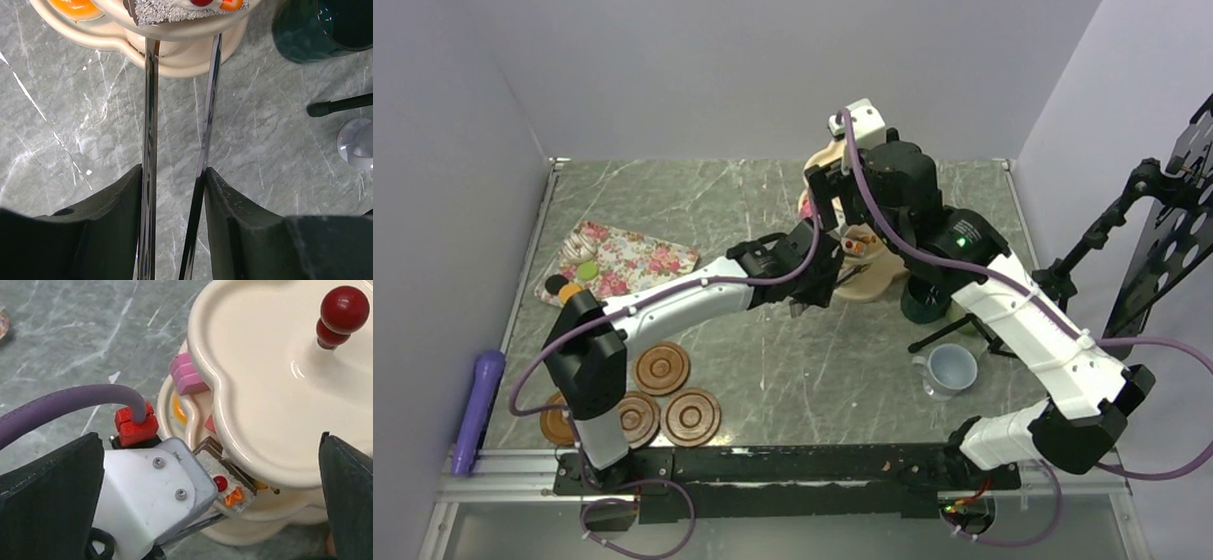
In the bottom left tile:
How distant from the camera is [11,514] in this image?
3.60 inches

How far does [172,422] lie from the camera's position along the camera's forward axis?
0.523 m

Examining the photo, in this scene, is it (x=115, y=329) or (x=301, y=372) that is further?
(x=115, y=329)

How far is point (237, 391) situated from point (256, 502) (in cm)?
11.9

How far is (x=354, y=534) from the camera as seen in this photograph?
0.345 ft

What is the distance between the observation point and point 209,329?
315 mm

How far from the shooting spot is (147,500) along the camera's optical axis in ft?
0.675

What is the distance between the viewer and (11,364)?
0.538m

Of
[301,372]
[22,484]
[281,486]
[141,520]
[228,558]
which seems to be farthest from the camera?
[228,558]

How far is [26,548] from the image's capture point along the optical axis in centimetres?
9.8

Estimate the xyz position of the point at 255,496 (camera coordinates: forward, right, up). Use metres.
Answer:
(0.355, 0.059, -0.065)

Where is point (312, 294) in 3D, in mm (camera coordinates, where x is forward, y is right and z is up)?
(320, 102, 102)

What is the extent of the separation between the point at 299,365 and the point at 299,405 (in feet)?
0.104

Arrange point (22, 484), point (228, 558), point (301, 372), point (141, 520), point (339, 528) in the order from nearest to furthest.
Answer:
point (22, 484) < point (339, 528) < point (141, 520) < point (301, 372) < point (228, 558)

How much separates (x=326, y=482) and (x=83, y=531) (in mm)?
79

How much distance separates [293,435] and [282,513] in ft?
0.372

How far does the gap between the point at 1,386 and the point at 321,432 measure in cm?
40.5

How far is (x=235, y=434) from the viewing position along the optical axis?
286mm

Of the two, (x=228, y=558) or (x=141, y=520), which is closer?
(x=141, y=520)

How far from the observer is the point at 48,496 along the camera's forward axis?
0.108m

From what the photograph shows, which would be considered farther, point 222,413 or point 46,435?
point 46,435

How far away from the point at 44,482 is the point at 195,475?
0.386ft

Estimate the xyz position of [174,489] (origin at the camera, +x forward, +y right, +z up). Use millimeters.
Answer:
(210, -6, -34)
